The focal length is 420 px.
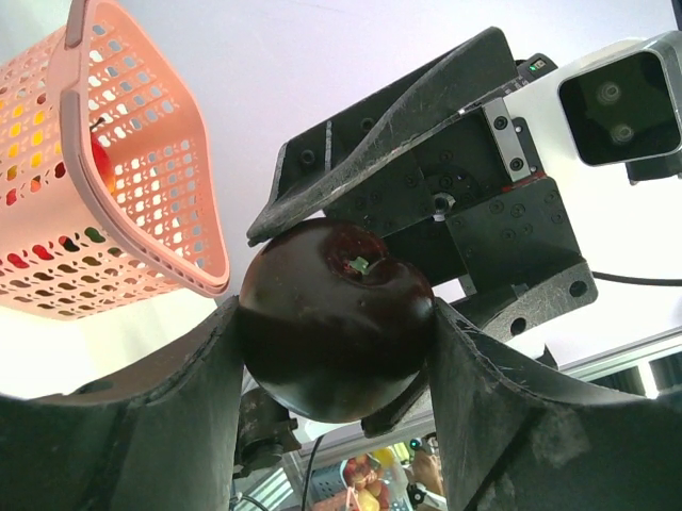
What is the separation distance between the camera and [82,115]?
0.963 feet

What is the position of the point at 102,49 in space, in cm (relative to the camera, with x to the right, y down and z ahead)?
(-25.9, -22.2, 44.0)

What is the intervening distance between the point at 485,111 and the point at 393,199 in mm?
57

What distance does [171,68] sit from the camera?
0.489 m

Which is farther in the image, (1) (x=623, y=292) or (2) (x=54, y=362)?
(1) (x=623, y=292)

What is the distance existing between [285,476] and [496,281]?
0.677 metres

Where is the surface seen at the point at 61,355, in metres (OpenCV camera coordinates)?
(-0.278, 0.097, 0.402)

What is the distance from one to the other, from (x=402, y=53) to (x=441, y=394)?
2.413 feet

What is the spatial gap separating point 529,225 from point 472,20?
2.202ft

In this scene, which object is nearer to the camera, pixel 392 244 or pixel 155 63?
pixel 392 244

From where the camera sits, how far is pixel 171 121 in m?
0.525

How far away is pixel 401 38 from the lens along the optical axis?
729mm

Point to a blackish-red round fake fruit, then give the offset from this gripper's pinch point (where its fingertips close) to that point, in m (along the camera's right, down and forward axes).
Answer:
(330, 319), offset (-0.001, -0.002, -0.040)

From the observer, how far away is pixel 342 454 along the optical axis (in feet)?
2.820

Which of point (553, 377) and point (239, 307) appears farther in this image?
point (239, 307)

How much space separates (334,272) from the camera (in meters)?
0.116

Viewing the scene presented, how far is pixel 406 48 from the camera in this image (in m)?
0.732

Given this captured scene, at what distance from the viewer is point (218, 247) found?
1.471 ft
